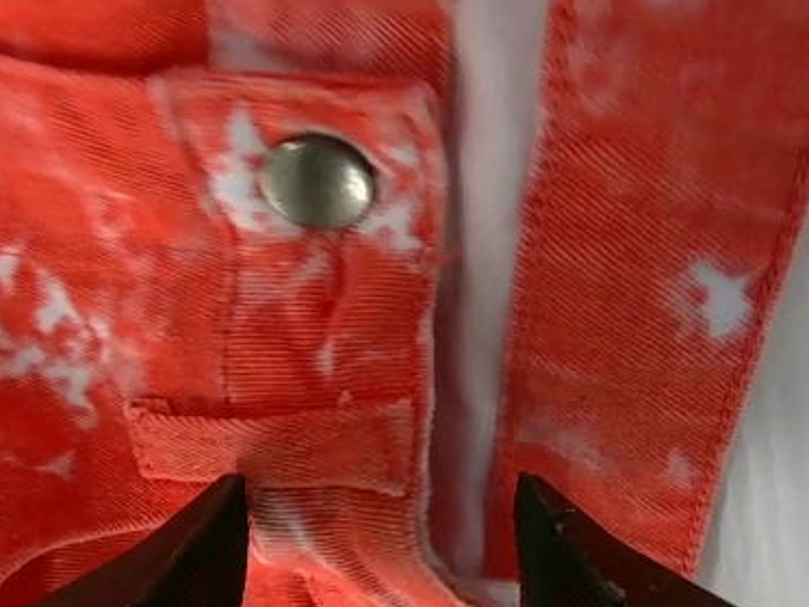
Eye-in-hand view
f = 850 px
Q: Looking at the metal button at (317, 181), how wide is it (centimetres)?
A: 1.6 cm
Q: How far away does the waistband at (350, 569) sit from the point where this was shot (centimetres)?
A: 14.8 cm
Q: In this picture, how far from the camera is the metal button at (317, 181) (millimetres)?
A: 125 mm
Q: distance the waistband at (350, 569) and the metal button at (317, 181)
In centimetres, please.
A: 6.7 cm
